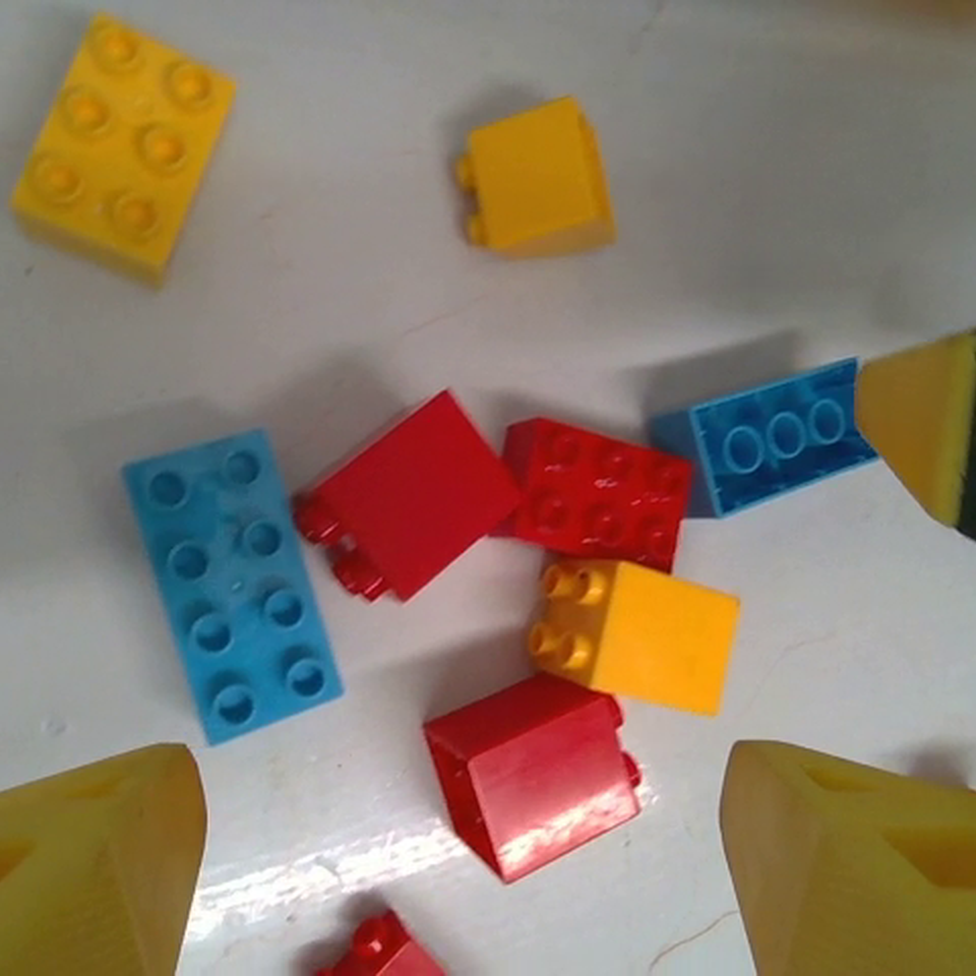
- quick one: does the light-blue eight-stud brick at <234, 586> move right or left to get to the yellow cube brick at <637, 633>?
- right
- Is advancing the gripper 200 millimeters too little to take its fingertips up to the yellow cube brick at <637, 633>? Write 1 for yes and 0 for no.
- 0
